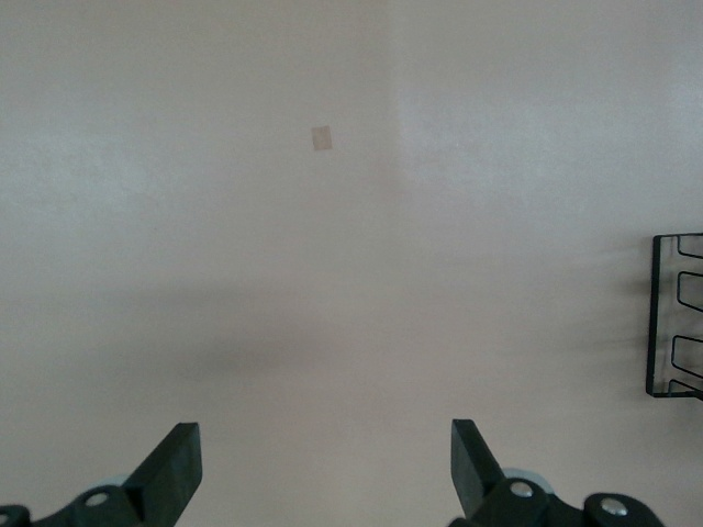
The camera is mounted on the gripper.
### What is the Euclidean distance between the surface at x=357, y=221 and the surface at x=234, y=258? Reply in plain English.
Taking depth into account, the surface at x=357, y=221 and the surface at x=234, y=258 are 17.3 centimeters apart.

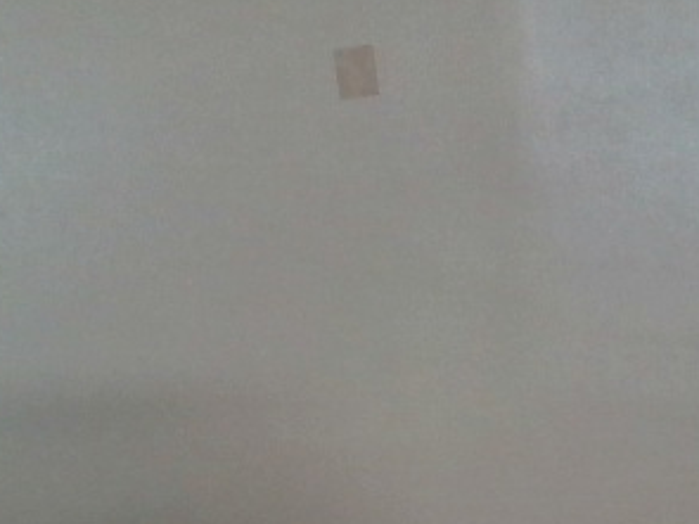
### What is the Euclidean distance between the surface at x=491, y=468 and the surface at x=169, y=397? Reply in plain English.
Taking depth into account, the surface at x=491, y=468 and the surface at x=169, y=397 are 20.8 centimeters apart.

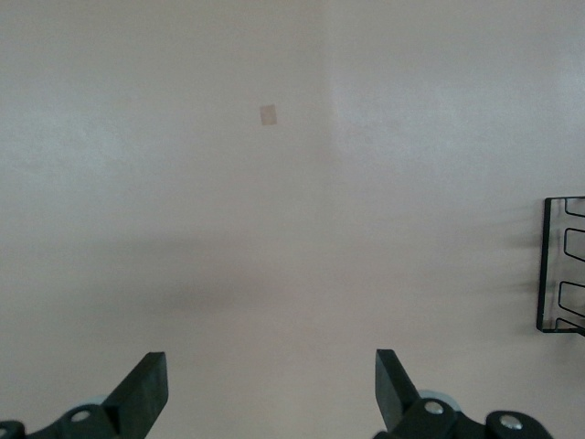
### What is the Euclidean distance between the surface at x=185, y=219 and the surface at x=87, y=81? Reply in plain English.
Taking depth into account, the surface at x=185, y=219 and the surface at x=87, y=81 are 25.9 centimeters apart.

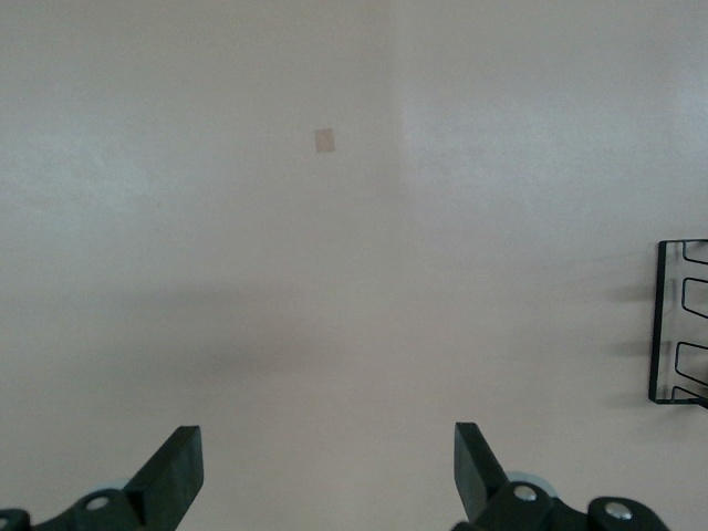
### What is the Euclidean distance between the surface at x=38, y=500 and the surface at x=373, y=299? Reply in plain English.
Taking depth into account, the surface at x=38, y=500 and the surface at x=373, y=299 are 56.9 centimeters apart.

